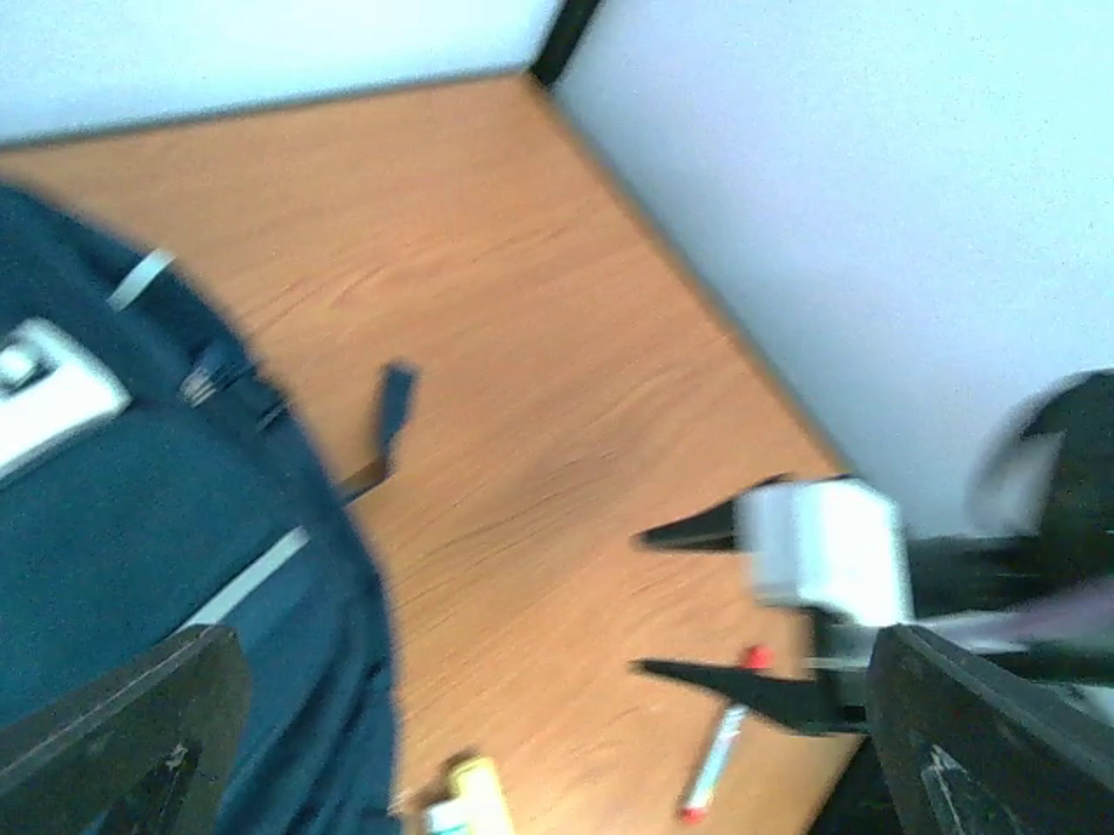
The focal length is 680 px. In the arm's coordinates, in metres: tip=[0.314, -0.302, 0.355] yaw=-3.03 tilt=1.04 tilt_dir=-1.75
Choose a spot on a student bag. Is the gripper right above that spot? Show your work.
Student bag: pixel (140, 574)
Where the gripper would land: (292, 776)
Error right in the image ≈ -0.084 m
Error up in the image ≈ 0.078 m
Image right, in the arm's axes = (cos(yaw), sin(yaw)) = (cos(-3.03), sin(-3.03)) = (-0.994, -0.111)
Image up, in the arm's axes = (-sin(yaw), cos(yaw)) = (0.111, -0.994)
Move = error right × image right + error up × image up = -0.084 × (-0.994, -0.111) + 0.078 × (0.111, -0.994) = (0.092, -0.068) m
New position = tip + move = (0.314, -0.302) + (0.092, -0.068) = (0.406, -0.370) m
Length of the move = √(0.092² + (-0.068)²) = 0.114 m
Lined up (within 0.02 m)? 0.114 ≥ 0.02, so no
